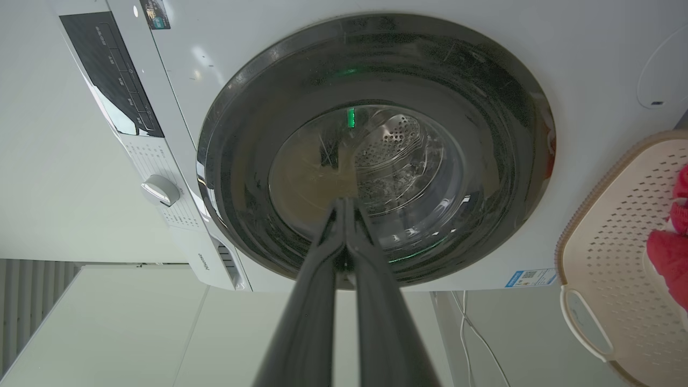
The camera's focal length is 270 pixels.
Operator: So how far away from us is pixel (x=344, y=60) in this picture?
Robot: 26.0 cm
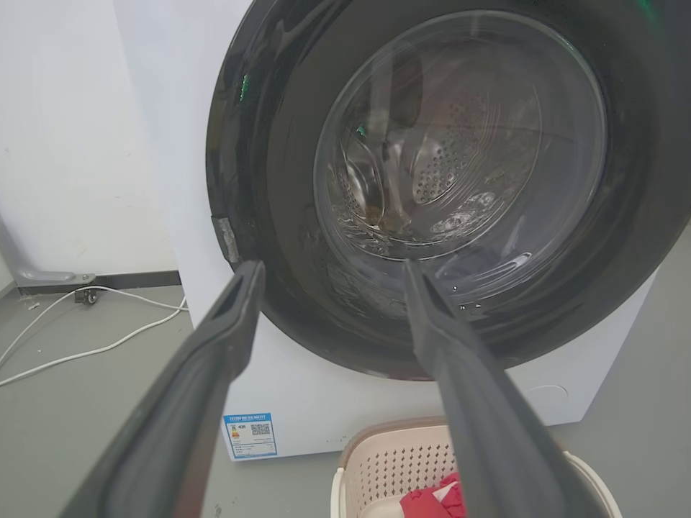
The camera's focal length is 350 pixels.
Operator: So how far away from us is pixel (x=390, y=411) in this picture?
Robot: 56.0 cm
